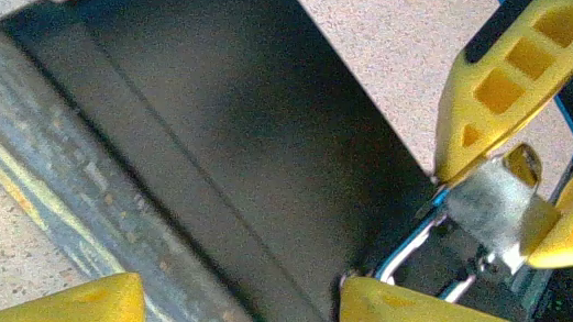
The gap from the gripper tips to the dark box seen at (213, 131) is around 1.7 in.
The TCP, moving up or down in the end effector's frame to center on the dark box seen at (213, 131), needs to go 0.9 in up.
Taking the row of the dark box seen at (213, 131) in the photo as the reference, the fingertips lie below it.
